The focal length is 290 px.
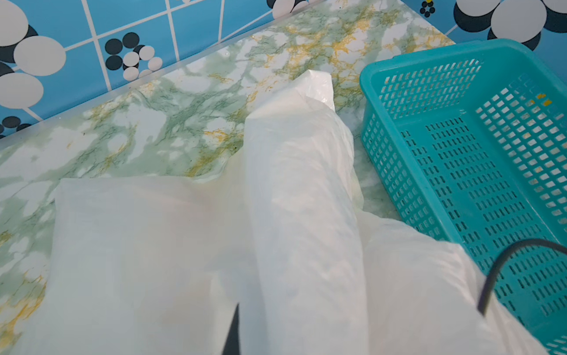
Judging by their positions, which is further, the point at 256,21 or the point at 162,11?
the point at 256,21

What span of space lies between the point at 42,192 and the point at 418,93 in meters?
0.513

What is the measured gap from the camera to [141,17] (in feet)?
1.229

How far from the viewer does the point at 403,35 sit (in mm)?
557

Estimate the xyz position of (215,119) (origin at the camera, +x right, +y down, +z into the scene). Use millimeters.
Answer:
(-100, -81, 416)

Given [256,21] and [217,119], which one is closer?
[217,119]

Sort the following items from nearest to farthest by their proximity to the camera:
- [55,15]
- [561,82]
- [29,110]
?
1. [55,15]
2. [29,110]
3. [561,82]

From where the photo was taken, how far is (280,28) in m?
0.511

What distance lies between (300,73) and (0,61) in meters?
0.405

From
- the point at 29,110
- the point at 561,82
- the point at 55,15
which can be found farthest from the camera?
the point at 561,82

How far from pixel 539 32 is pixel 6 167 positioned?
835mm

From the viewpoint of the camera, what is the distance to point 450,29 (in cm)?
62.5

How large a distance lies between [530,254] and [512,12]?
0.392m

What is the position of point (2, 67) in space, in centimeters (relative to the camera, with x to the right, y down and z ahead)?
(-34.0, -12.4, 30.7)

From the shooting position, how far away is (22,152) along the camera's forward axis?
34.5 centimetres

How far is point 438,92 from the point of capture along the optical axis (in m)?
0.447

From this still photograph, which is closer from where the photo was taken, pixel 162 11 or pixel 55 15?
pixel 55 15

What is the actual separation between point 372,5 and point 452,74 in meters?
0.244

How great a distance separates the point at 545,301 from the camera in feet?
1.298

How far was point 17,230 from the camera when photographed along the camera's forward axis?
31.2 centimetres

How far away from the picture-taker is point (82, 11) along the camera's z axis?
0.320 meters

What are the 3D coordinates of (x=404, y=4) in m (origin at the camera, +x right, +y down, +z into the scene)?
(0.240, -0.328, 0.596)
